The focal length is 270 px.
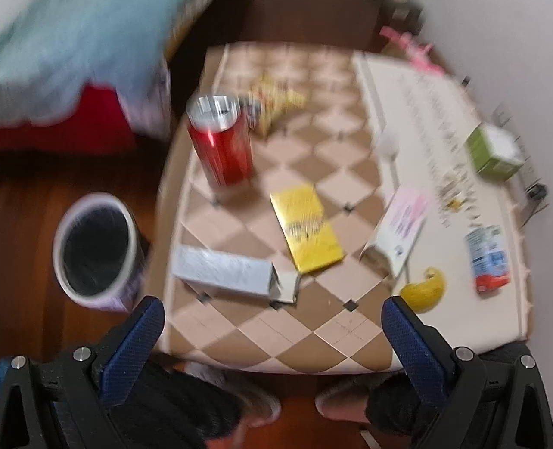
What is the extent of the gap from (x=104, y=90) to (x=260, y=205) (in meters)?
0.59

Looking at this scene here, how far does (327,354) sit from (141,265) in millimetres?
425

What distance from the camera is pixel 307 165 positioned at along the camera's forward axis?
35.2 centimetres

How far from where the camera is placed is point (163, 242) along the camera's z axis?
31.5cm

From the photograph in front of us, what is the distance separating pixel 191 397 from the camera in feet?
1.12

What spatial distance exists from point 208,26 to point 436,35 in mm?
1346

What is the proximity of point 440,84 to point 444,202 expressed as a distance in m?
0.32

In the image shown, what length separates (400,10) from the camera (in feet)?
3.29

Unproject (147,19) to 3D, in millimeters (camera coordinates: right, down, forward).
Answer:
(-293, -469, 414)

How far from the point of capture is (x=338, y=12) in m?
1.36

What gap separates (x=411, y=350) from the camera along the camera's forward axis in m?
0.08

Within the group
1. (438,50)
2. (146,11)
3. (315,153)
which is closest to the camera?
(315,153)

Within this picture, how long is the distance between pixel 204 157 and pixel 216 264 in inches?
4.57

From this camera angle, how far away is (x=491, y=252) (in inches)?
10.64

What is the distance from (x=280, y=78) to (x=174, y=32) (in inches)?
14.62

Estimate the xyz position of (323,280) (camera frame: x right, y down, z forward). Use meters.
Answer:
(0.054, 0.064, 0.296)

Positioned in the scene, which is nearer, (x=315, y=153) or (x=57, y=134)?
(x=315, y=153)

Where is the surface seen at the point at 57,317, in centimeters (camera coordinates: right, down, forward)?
(-77.6, 33.5, 65.3)

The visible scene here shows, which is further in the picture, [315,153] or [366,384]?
[366,384]

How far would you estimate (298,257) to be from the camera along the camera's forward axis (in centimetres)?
29.2

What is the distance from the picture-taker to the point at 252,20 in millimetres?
1268

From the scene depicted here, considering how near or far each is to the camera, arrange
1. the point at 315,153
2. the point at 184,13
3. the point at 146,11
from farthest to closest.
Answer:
the point at 184,13 > the point at 146,11 > the point at 315,153

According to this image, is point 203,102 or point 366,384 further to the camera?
point 366,384
